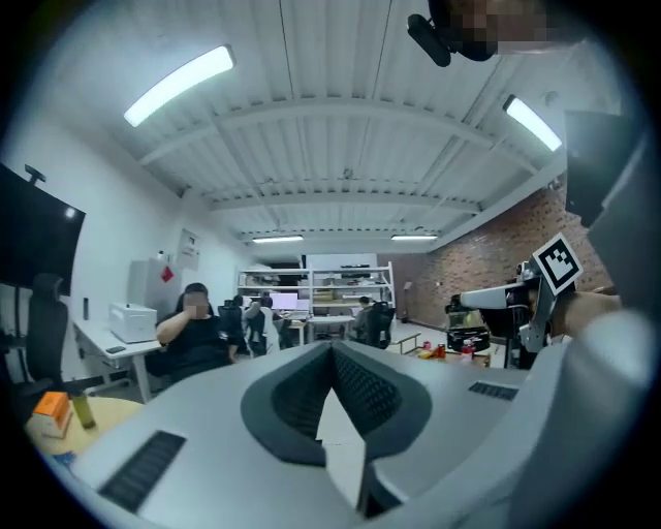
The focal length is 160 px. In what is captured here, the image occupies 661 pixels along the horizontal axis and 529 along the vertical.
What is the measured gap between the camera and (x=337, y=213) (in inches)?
166.95

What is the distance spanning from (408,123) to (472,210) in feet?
10.813

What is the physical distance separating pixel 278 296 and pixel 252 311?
62.24 inches

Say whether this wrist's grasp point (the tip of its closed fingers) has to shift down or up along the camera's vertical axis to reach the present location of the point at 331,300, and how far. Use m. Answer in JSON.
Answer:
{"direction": "down", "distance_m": 1.218}

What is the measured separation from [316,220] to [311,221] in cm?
17.2

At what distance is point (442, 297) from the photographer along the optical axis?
200.96 inches

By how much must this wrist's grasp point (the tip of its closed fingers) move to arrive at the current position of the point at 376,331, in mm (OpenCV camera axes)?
(906, 1460, 2975)

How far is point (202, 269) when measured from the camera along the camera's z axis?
10.395 feet

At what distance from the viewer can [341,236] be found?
17.791 feet

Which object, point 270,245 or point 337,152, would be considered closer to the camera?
point 337,152

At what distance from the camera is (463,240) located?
4.076 meters

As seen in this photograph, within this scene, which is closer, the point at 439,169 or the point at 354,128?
the point at 354,128

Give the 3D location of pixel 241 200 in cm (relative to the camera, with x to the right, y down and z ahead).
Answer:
(-228.8, -147.6, 337.5)

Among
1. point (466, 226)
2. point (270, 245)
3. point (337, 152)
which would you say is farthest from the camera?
point (270, 245)

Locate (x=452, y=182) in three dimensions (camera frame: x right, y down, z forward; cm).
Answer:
(254.5, -167.2, 262.9)

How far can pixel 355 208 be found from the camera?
3.960 m

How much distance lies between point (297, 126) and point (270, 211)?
2.494m

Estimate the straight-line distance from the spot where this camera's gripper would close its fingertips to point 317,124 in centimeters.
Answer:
248.4

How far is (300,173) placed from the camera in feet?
8.657

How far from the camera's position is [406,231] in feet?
17.428

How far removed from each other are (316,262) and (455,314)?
506.0 centimetres

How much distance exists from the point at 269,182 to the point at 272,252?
3.351 metres

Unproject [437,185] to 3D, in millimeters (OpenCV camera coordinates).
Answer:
(2244, -1627, 2804)

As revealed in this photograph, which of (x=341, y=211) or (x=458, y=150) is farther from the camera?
(x=341, y=211)

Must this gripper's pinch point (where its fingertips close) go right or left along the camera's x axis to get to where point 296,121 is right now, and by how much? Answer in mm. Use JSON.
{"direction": "left", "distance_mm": 498}

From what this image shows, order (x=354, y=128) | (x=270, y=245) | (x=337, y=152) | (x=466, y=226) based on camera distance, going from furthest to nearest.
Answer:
(x=270, y=245) > (x=466, y=226) > (x=337, y=152) > (x=354, y=128)

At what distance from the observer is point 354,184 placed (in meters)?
2.976
